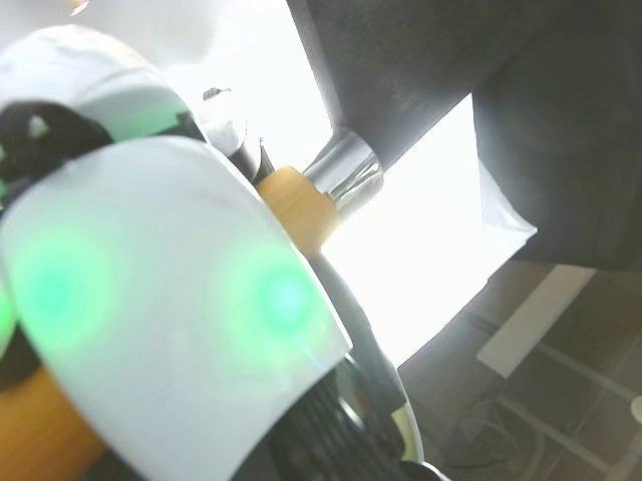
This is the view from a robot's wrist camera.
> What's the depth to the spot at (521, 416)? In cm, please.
202 cm
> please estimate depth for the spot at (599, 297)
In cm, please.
209 cm
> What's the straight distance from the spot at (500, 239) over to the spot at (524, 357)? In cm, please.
163 cm
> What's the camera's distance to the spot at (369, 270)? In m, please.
0.55 m
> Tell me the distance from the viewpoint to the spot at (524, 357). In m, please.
1.99 m
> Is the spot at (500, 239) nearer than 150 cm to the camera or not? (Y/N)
Y
